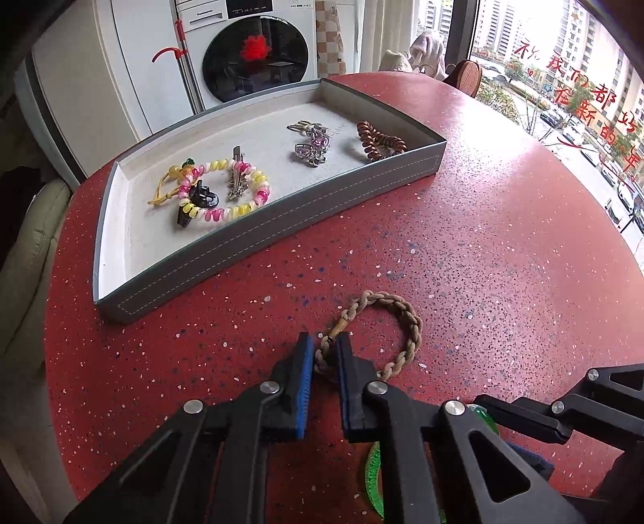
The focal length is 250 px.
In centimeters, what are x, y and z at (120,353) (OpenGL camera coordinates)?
(-14.4, -5.5, -12.4)

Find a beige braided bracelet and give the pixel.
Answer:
(407,319)

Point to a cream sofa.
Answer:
(28, 242)

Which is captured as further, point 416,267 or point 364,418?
point 416,267

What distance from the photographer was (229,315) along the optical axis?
0.453ft

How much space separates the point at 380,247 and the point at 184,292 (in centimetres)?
13.2

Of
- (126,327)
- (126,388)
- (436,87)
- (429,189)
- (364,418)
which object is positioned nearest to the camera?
(364,418)

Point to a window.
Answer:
(564, 101)

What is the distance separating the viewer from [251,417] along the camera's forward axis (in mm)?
63

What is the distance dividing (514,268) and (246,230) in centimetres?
19.1

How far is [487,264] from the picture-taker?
15.2cm

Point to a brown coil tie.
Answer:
[378, 141]

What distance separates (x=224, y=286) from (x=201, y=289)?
17 millimetres

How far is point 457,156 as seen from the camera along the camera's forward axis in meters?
0.218

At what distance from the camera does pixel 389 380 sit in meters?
0.119

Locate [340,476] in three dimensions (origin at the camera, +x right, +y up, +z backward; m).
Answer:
(0.008, -0.100, -0.094)

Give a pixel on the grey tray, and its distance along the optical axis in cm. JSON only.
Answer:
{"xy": [282, 210], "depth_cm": 13.9}

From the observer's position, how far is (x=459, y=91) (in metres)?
0.357

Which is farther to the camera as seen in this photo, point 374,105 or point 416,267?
point 374,105

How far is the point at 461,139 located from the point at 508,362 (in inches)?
10.22

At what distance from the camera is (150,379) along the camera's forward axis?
0.117 metres

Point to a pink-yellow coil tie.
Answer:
[242,202]

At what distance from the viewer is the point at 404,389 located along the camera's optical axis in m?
0.116
